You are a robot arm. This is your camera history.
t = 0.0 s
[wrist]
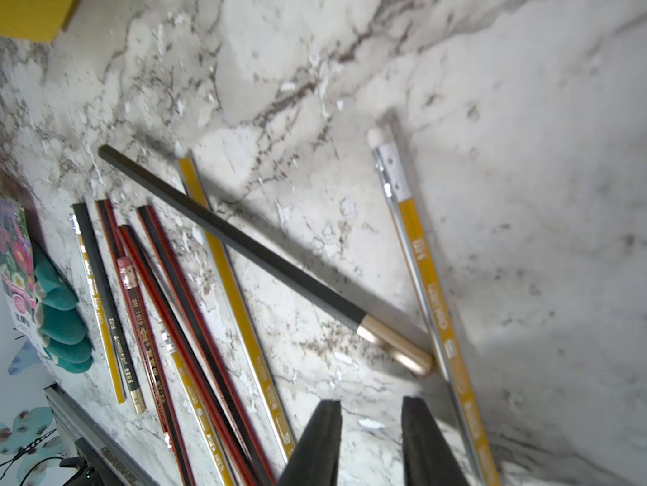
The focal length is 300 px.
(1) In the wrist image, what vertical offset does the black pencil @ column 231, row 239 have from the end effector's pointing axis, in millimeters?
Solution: Up: 37 mm.
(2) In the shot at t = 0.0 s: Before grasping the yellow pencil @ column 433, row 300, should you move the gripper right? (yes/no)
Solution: Yes.
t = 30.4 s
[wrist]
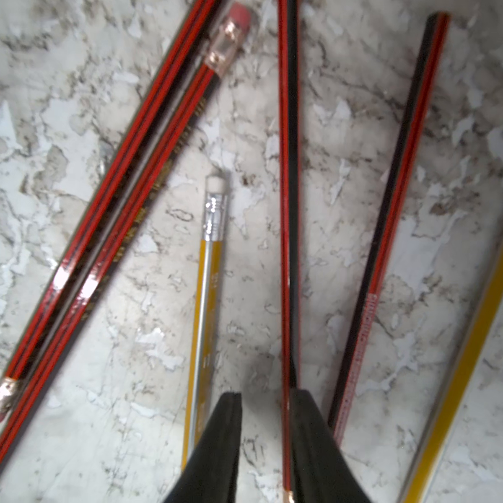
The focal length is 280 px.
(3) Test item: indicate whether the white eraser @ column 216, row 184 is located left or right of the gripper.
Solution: Left.
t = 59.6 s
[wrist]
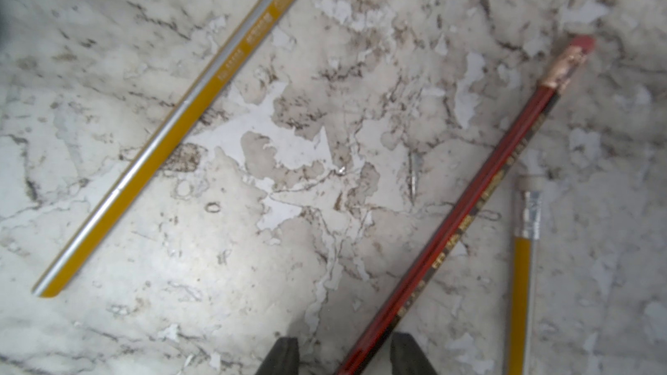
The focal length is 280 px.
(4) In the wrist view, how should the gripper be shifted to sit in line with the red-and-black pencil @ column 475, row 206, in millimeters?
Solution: Right: 45 mm, up: 43 mm.
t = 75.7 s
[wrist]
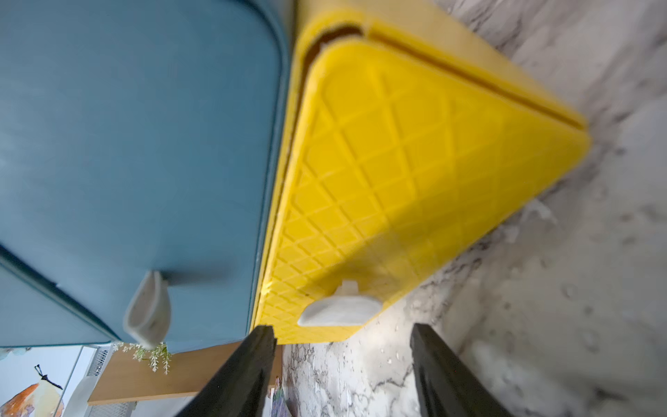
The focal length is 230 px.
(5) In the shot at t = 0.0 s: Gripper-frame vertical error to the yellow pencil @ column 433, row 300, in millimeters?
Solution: Up: 37 mm.
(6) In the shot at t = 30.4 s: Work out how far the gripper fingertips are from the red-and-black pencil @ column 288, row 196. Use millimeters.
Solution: ~68 mm.
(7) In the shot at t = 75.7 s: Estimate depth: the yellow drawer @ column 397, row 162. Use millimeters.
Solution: ~53 mm.
